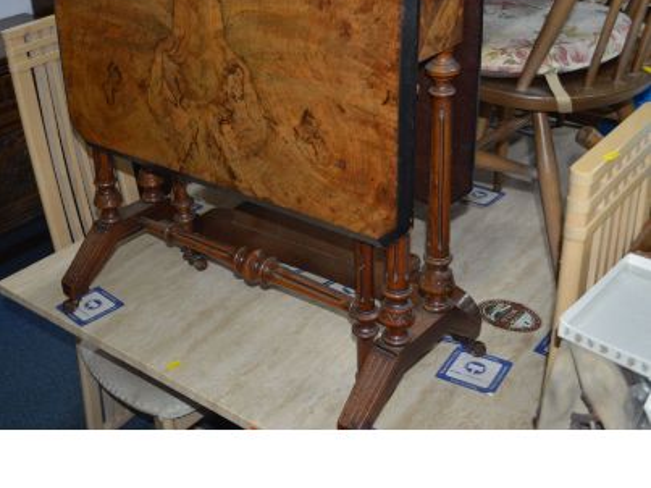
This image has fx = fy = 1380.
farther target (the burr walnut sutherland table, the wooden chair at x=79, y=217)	the wooden chair
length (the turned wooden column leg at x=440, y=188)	1.6 feet
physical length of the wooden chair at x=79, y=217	3.3 feet
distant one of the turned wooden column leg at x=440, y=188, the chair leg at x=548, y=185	the chair leg
